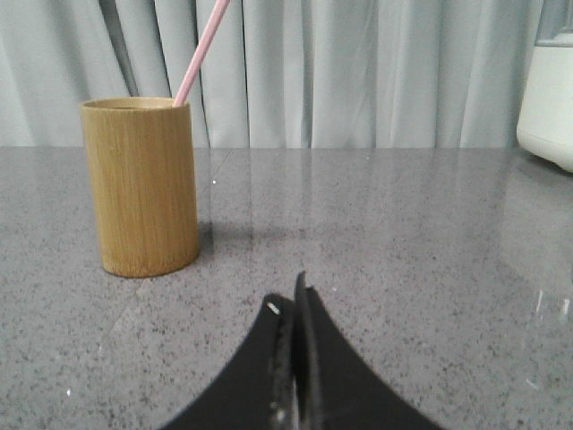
1. Looking down the gripper's axis, how far ahead of the tips is the pink chopstick at (201,53)?
A. 15 cm B. 40 cm C. 25 cm D. 64 cm
C. 25 cm
2. Please say whether the pink chopstick at (201,53) lies to the right of the robot's hand.
A. No B. Yes
A. No
3. For the pink chopstick at (201,53), give the up-or-down offset from the gripper's boresight in the wrist image.
A. down: 6 cm B. up: 6 cm
B. up: 6 cm
